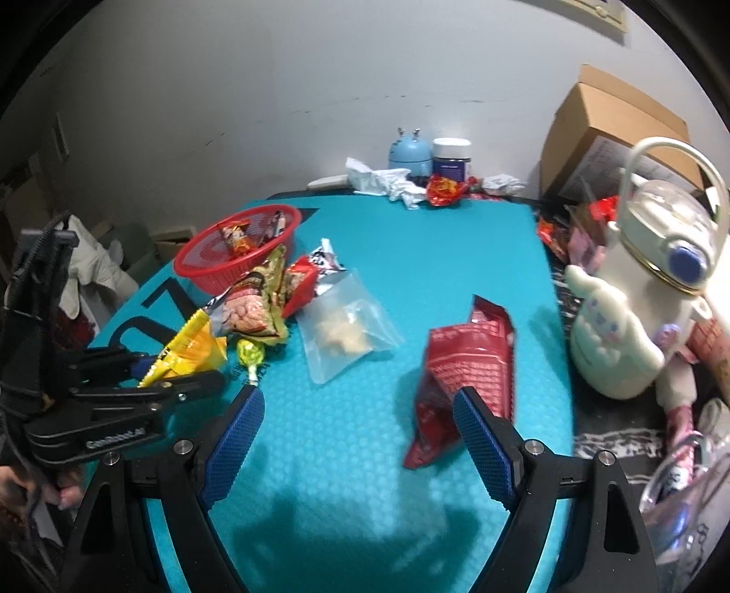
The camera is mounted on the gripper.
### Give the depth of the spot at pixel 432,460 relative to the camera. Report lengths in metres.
0.152 metres

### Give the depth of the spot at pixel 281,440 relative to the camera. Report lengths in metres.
0.181 metres

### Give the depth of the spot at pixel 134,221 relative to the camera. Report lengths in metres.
0.995 metres

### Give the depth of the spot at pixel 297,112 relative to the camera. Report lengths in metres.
0.495 metres

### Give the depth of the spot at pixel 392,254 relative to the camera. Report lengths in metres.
0.330 metres

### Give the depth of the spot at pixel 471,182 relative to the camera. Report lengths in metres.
0.370 metres

